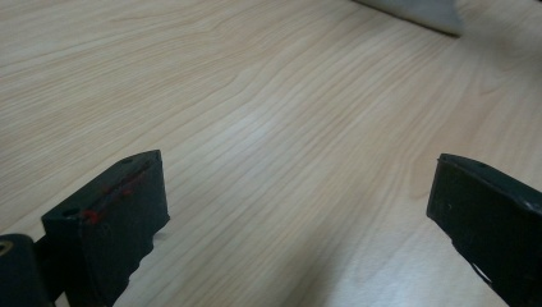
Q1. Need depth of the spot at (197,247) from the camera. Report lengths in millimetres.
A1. 119 millimetres

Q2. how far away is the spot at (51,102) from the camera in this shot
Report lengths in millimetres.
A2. 150 millimetres

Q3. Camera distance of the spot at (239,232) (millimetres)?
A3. 126 millimetres

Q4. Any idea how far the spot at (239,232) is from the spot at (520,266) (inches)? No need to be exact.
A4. 4 inches

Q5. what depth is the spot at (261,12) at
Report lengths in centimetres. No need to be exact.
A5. 23 centimetres

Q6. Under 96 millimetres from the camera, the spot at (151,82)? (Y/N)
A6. N

